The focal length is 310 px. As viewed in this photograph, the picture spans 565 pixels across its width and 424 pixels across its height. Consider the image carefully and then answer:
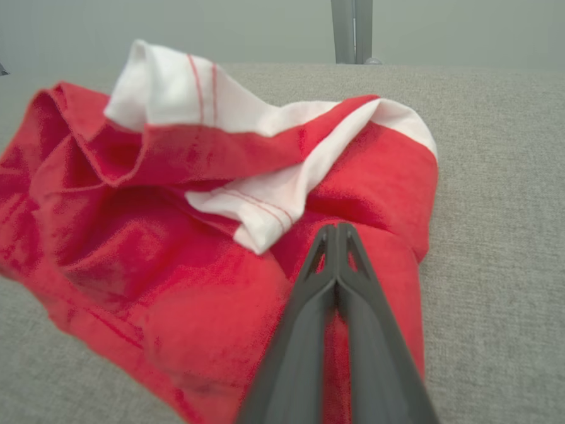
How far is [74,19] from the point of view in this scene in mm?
751

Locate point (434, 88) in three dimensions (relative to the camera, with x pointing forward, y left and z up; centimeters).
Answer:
(23.8, -12.4, 10.1)

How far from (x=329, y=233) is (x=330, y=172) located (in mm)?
35

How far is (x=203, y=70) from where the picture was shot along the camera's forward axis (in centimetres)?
8.5

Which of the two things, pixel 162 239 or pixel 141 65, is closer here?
pixel 141 65

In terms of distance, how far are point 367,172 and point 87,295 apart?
104mm

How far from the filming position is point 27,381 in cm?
14.4

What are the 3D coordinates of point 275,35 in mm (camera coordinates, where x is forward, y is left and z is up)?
(604, 12, 343)

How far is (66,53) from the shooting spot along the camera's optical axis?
84.3 cm

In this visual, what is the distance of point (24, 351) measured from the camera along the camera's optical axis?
0.501ft

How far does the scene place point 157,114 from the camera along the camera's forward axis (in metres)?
0.079

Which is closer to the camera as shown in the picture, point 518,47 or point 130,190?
point 130,190

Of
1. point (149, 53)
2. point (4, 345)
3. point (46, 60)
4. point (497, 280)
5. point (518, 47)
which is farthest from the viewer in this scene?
point (46, 60)

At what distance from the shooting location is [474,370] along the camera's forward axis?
0.106 metres

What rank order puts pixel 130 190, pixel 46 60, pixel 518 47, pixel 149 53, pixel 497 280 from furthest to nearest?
pixel 46 60
pixel 518 47
pixel 497 280
pixel 130 190
pixel 149 53

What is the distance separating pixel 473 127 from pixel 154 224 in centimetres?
19.8

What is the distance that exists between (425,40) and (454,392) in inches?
23.21

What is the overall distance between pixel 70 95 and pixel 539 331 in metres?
0.184

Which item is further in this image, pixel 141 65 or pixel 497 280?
pixel 497 280

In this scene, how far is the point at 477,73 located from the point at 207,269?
27.8 cm

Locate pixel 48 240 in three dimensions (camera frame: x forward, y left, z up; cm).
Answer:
(9.4, 6.5, -0.8)

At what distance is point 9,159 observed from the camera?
0.115 metres

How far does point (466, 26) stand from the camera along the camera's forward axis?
47.6cm
